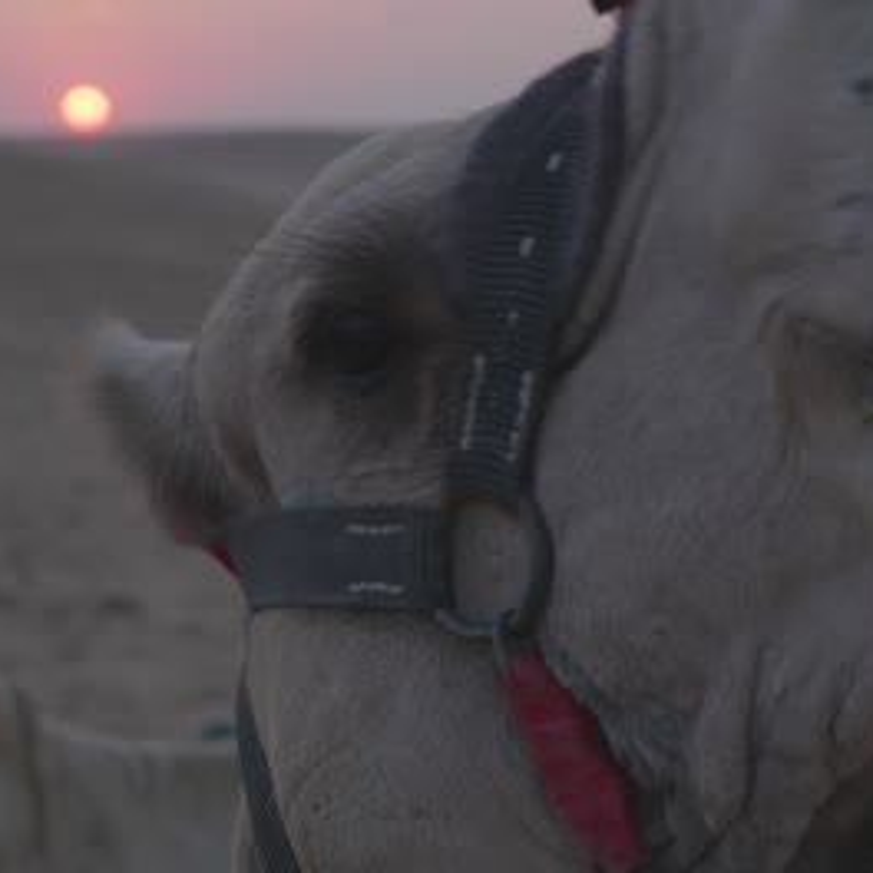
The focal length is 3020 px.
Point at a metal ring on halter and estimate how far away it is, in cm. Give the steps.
Position in the image: (530, 593)
Endpoints: (477, 639), (543, 510)
Apparent size = sqrt((543 - 477)**2 + (639 - 510)**2) = 145 px
Actual size ~ 6.0 cm
Distance = focal length * actual size / apparent size = 3020 * 6.0 / 145 = 125.0 cm
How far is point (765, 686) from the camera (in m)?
1.196
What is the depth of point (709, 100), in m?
1.184
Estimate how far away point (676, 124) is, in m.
1.204
